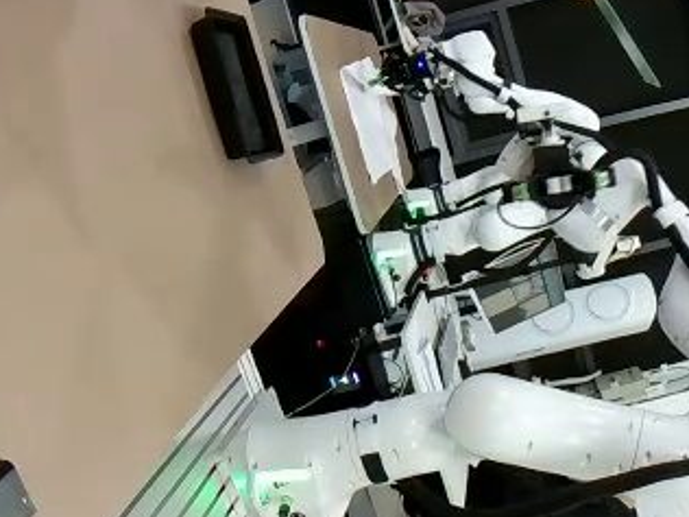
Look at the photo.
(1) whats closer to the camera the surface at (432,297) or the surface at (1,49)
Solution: the surface at (1,49)
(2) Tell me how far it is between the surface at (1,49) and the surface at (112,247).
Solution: about 179 mm
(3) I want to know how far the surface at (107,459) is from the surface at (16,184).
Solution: about 195 mm
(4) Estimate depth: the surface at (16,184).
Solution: about 502 mm
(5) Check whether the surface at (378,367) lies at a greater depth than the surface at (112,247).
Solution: yes
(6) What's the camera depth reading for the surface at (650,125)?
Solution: about 4576 mm
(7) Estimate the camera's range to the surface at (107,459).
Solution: about 519 mm
